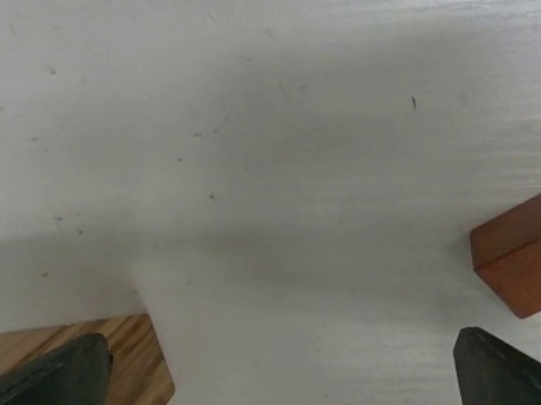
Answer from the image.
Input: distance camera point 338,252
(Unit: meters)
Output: Looks like 0.165 m.
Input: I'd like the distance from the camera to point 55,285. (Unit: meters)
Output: Depth: 0.192 m.
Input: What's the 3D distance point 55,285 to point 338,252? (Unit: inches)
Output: Close to 3.6 in.
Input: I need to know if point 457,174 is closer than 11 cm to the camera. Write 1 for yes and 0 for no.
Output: 0
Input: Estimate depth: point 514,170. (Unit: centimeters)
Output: That's 14.8 cm.
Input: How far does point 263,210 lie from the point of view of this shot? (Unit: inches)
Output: Looks like 6.6 in.
